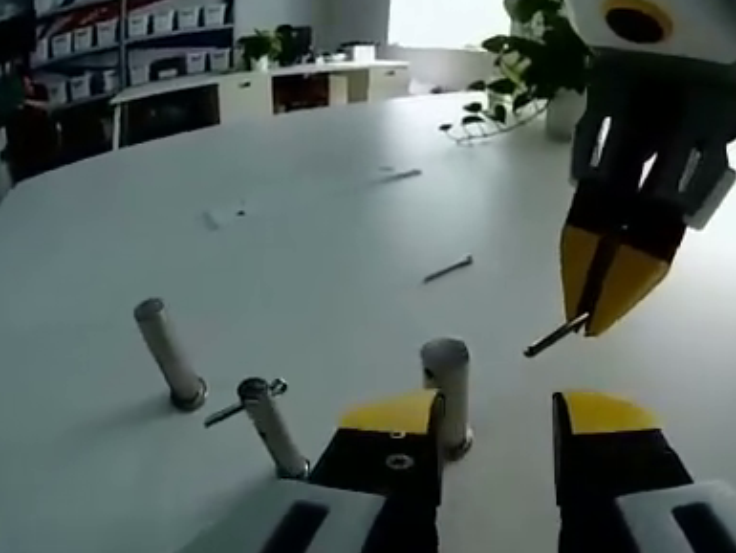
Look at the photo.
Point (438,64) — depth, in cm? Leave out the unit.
344.9
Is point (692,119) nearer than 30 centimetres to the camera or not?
yes
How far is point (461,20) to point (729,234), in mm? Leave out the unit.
3570
